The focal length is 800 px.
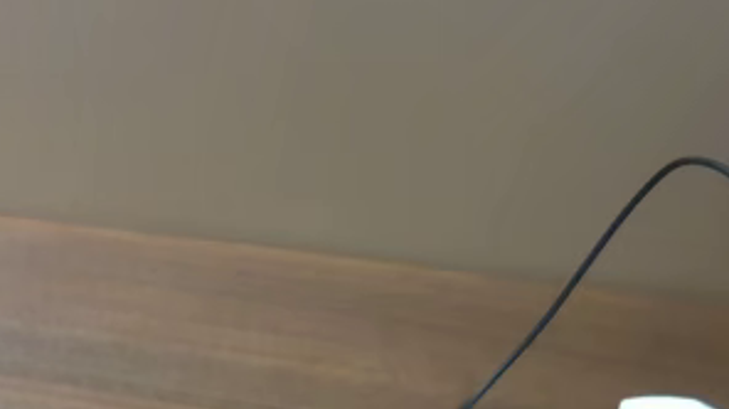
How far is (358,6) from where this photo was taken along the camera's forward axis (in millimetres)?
570

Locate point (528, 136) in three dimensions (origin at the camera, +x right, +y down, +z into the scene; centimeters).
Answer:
(11.5, -4.6, 58.3)

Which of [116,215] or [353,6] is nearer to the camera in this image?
[353,6]

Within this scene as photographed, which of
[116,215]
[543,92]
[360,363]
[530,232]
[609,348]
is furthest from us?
[116,215]

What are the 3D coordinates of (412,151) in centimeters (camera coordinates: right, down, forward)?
(3.4, -3.8, 60.1)

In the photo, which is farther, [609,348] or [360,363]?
[609,348]

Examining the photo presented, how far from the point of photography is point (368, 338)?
0.518 m

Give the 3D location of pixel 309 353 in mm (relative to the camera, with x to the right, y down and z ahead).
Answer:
(-35, 94, 496)

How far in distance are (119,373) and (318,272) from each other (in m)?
0.194

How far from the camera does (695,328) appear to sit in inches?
22.23

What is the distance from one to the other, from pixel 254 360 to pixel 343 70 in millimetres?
224

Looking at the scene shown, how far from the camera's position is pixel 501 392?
1.539ft

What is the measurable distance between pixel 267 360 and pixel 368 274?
147mm

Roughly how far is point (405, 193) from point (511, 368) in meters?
0.171

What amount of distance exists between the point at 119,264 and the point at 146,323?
0.315 feet

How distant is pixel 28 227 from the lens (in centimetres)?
65.3

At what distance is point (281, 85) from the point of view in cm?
59.9

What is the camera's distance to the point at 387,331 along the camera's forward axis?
53.0 centimetres

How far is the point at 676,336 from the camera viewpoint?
21.70 inches

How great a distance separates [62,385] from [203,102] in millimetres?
254

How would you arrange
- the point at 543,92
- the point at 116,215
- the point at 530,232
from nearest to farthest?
1. the point at 543,92
2. the point at 530,232
3. the point at 116,215

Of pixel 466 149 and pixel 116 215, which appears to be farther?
pixel 116 215

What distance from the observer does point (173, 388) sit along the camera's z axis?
17.68 inches
